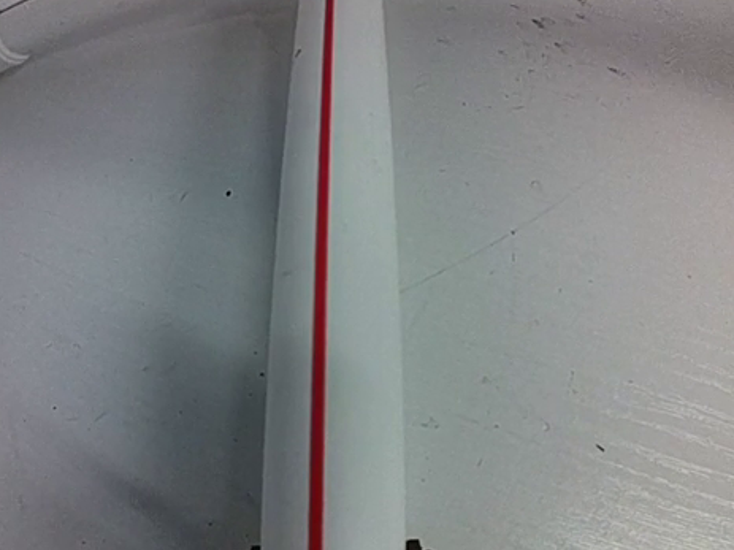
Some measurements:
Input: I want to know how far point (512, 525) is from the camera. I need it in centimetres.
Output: 10.2 cm
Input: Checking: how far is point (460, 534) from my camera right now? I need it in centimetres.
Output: 10.3 cm
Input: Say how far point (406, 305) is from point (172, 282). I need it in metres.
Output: 0.064 m
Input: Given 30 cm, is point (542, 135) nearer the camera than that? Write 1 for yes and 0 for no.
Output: 1
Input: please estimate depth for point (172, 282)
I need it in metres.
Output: 0.141 m
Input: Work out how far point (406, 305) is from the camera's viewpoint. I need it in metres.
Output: 0.129 m
